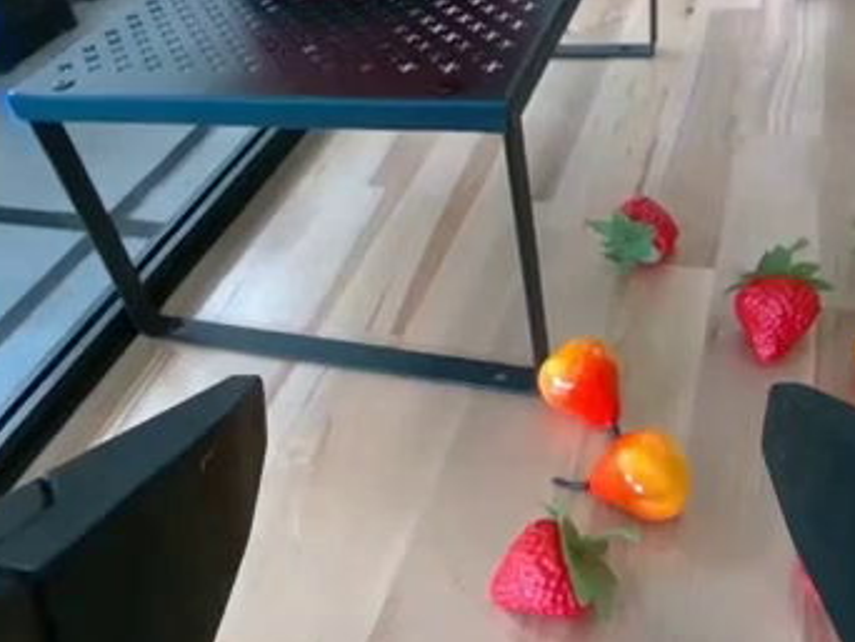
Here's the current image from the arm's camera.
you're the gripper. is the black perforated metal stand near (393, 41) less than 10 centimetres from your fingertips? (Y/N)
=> N
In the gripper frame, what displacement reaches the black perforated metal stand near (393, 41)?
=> 3.2 centimetres to the left, 4.0 centimetres up, 22.4 centimetres forward
